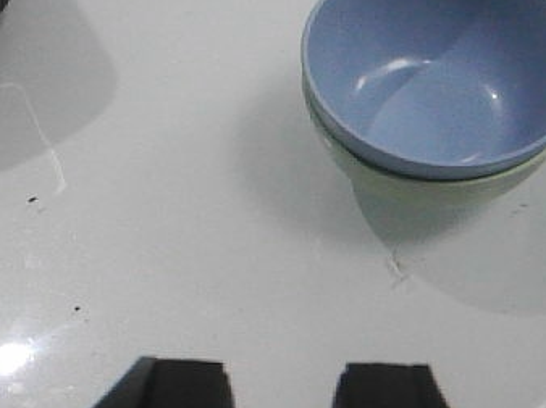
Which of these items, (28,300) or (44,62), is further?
(44,62)

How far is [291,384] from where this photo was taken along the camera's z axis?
0.366 m

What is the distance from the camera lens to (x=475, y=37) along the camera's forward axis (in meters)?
0.432

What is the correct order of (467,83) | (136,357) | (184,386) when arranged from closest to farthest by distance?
(184,386), (136,357), (467,83)

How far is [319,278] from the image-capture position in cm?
39.7

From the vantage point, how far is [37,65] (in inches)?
19.55

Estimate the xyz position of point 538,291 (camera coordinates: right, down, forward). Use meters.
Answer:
(0.130, 0.043, 0.385)

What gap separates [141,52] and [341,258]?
19.3cm

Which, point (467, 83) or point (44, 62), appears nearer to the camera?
point (467, 83)

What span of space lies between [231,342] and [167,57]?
0.199 meters

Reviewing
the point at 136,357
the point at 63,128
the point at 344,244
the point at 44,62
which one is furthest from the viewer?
the point at 44,62

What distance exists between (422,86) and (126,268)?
187 millimetres

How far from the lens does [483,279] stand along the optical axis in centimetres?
39.0

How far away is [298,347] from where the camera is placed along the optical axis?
0.376 m

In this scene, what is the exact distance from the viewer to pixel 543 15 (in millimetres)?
399

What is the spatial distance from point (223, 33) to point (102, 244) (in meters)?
0.164

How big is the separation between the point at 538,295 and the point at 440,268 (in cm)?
4.9

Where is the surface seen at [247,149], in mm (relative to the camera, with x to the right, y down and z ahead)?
(-14, -31, 447)

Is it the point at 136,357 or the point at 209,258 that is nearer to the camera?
the point at 136,357

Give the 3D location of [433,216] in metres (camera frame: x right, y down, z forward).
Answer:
(0.084, 0.007, 0.413)

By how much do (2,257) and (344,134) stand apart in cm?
19.4

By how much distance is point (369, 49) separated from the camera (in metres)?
0.431

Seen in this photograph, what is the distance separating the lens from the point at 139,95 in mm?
476
